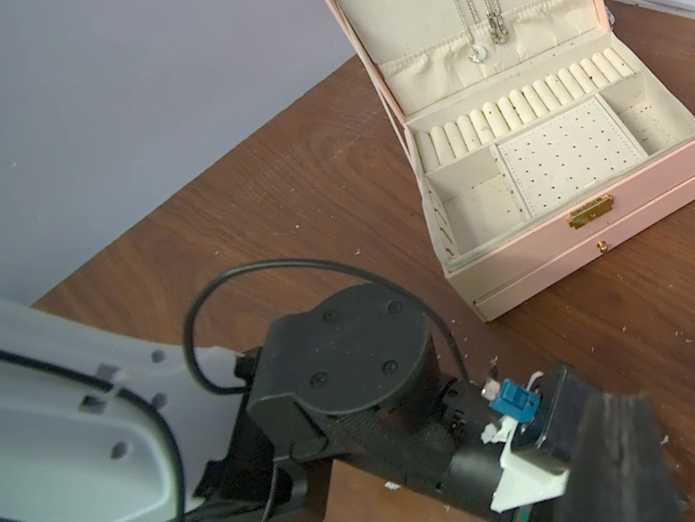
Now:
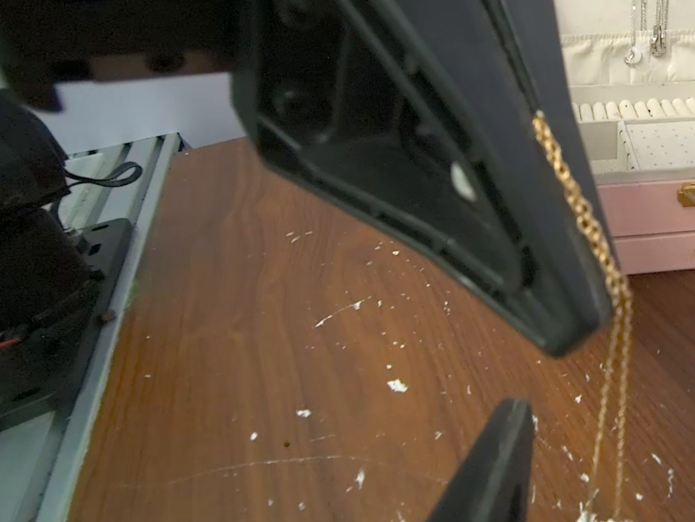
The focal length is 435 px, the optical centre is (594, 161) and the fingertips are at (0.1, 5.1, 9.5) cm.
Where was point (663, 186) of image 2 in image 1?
[553, 223]
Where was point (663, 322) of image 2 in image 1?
[589, 318]
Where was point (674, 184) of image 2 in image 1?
[562, 217]
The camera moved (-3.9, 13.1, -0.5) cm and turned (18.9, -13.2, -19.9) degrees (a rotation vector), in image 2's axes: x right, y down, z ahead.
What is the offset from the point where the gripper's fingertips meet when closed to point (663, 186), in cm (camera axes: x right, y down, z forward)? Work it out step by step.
Same point in image 1: (553, 223)
Lens distortion: small
Corrected for the turn = (553, 223) rotated by (-18.9, 13.2, 19.9) degrees = (606, 378)
Disparity in y = 378 - 186 = 192 px
Pixels from centre = 378 - 161 = 217 px
Depth = (focal length * move down - pixels from centre * move ahead) / disparity = (435 * 13.1 - 217 * (-0.5)) / 192 = (5698.5 - (-108.5)) / 192 = 5807 / 192 = 30.2 cm
Right of the camera = (x - centre x) * depth / focal length = (663 - 594) * 30.2 / 435 = 4.8 cm
Down from the camera = (y - centre y) * depth / focal length = (186 - 161) * 30.2 / 435 = 1.7 cm
Offset = (right, down, depth) - fingertips = (4.8, 1.7, 30.2) - (0.1, 5.1, 9.5) = (4.7, -3.4, 20.7) cm
Between the fingers? no
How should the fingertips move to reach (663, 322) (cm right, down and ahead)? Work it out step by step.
Same point in image 1: (589, 318)
Lens distortion: small
Corrected for the turn = (589, 318) rotated by (-18.9, 13.2, 19.9) degrees = (605, 515)
Disparity in y = 515 - 322 = 193 px
Pixels from centre = 515 - 161 = 354 px
Depth = (focal length * move down - pixels from centre * move ahead) / disparity = (435 * 13.1 - 354 * (-0.5)) / 193 = (5698.5 - (-177)) / 193 = 5875.5 / 193 = 30.4 cm
Right of the camera: about 4.9 cm
Down from the camera: about 10.5 cm
Offset = (right, down, depth) - fingertips = (4.9, 10.5, 30.4) - (0.1, 5.1, 9.5) = (4.8, 5.4, 20.9) cm
Between the fingers? no
